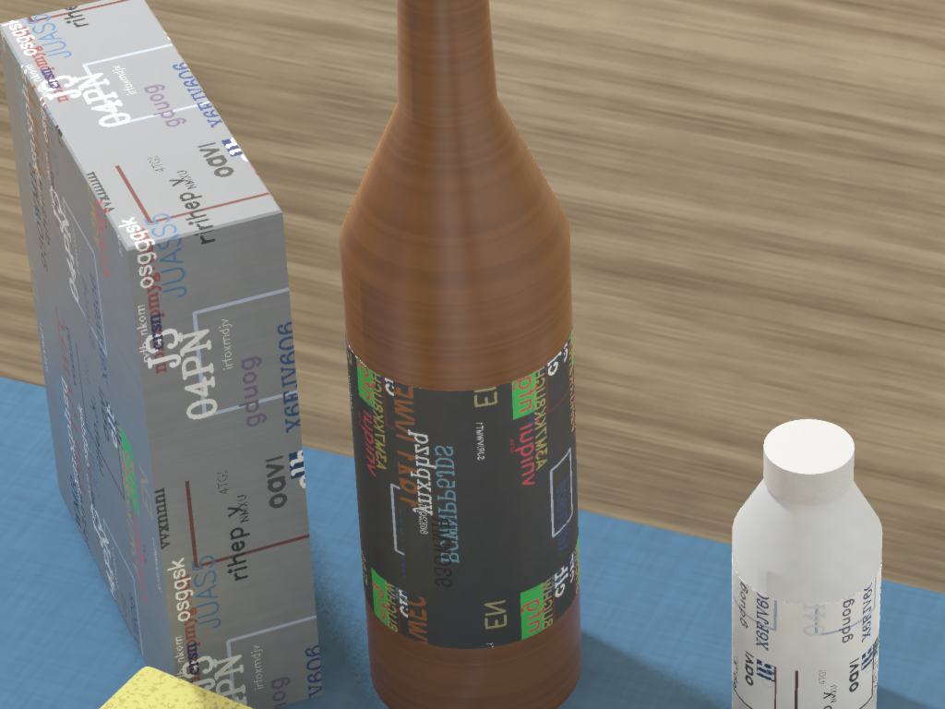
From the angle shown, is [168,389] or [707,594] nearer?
[168,389]

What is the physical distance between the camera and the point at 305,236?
1.509m

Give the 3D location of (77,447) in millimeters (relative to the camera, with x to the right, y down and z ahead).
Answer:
(-145, 34, 1322)

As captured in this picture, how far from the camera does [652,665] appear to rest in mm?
1287

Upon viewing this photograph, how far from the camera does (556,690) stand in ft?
4.150

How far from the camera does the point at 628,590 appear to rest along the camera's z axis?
1321 millimetres

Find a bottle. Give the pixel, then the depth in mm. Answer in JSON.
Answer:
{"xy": [806, 578], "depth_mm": 1196}

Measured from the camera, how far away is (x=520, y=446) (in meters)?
1.192

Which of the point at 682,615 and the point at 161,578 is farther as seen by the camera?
the point at 682,615

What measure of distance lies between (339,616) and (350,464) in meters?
0.090

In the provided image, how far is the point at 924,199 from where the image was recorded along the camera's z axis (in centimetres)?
137.4

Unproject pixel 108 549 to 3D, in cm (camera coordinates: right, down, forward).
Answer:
(-13.3, 7.1, 131.3)

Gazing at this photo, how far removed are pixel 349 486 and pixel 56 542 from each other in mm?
113

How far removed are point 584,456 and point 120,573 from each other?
27.9 centimetres

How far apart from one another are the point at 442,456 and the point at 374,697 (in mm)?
128

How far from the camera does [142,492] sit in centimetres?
122.2

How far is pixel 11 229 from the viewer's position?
157.5 centimetres

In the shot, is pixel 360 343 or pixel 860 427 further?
pixel 860 427
